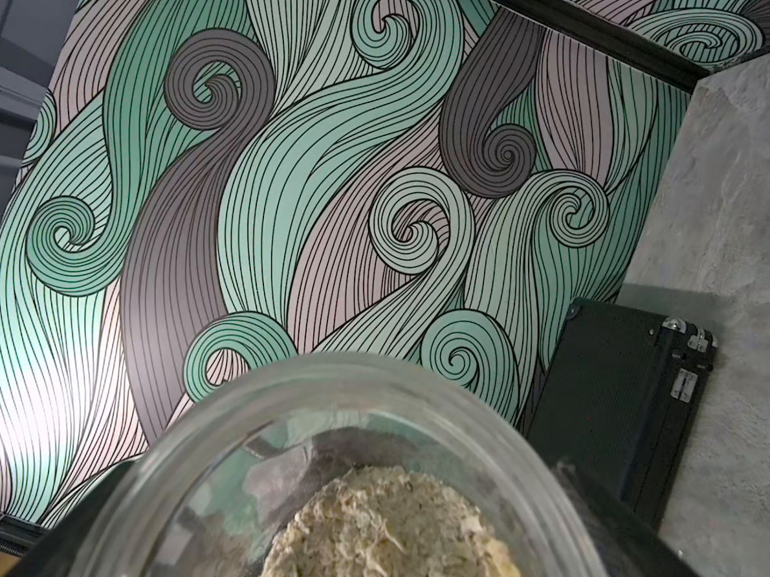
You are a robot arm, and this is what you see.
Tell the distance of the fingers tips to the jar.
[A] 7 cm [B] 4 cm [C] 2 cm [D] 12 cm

[B] 4 cm

